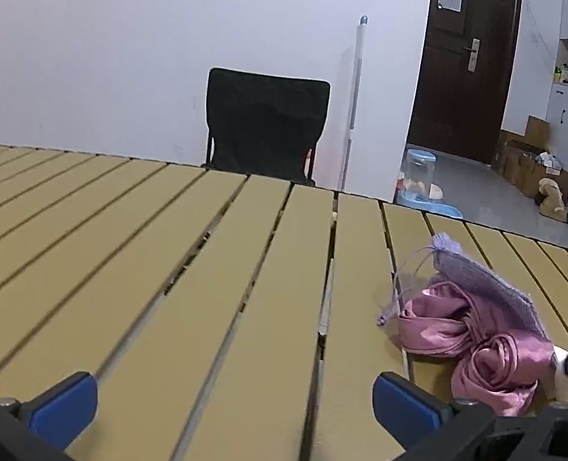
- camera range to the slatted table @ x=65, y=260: 33 centimeters
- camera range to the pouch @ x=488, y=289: 25 centimeters
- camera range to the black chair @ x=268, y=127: 128 centimeters
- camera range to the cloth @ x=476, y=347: 24 centimeters
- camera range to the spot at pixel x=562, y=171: 303 centimeters
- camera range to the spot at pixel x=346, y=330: 30 centimeters
